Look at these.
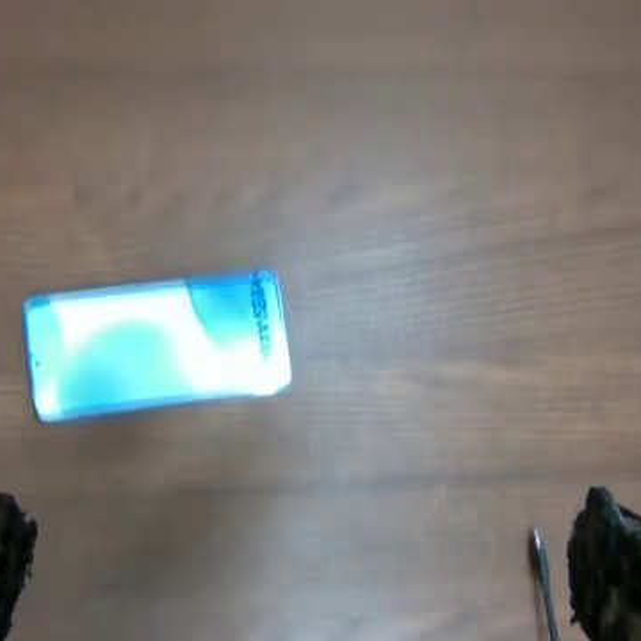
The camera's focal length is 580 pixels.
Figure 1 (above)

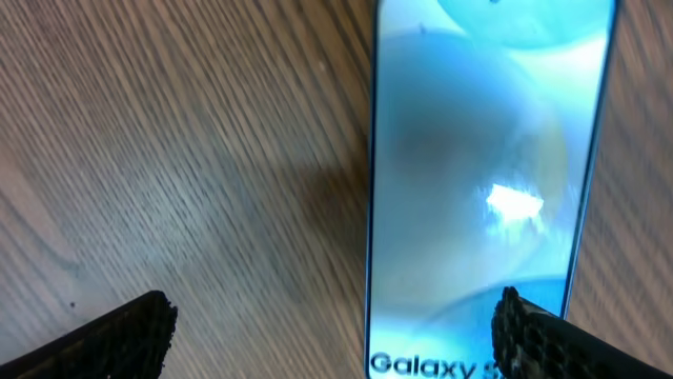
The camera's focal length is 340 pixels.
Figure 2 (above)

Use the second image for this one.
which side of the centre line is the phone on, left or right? Right
